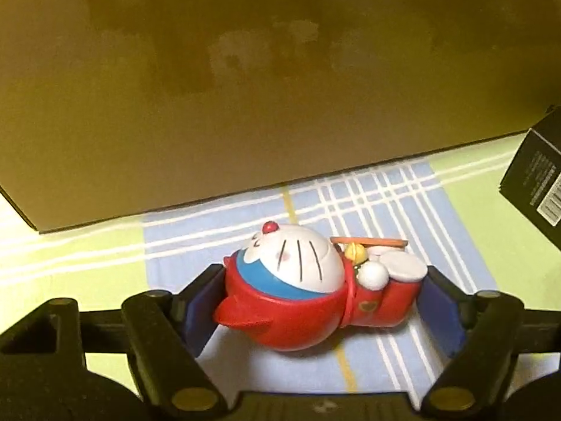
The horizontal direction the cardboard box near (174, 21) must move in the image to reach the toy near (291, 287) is right.
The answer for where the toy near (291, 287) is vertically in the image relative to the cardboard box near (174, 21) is down.
